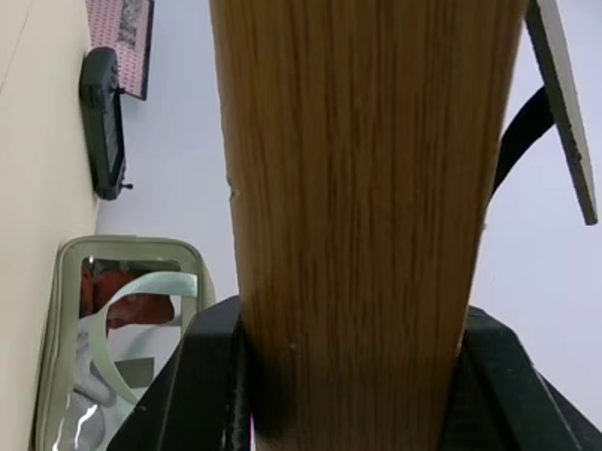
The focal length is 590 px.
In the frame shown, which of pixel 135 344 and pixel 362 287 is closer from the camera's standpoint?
pixel 362 287

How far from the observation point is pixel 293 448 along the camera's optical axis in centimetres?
8.6

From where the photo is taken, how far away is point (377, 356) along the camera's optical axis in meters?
0.075

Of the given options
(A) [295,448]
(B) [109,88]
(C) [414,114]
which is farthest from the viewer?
(B) [109,88]

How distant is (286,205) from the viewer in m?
0.067

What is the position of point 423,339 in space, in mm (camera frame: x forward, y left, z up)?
(73, -15, -14)

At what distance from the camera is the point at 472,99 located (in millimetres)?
62

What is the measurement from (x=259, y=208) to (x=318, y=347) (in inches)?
0.80

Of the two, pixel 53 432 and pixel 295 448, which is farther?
pixel 53 432

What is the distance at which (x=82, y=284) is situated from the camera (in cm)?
53.1

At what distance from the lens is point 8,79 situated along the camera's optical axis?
420 mm

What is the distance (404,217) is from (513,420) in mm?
25

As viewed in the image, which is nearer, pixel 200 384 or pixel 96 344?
pixel 200 384

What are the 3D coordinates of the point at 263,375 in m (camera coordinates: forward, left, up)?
(0.079, 0.005, -0.020)

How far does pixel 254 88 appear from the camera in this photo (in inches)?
2.46

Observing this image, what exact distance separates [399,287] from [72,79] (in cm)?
63.6

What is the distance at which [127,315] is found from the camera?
0.556m

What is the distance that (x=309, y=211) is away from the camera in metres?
0.067

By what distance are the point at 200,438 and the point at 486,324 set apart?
41 mm

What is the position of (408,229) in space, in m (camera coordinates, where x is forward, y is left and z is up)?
(0.067, -0.012, 0.000)

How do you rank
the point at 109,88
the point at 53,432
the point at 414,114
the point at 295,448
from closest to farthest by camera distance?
1. the point at 414,114
2. the point at 295,448
3. the point at 53,432
4. the point at 109,88

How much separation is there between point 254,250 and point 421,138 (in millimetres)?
23
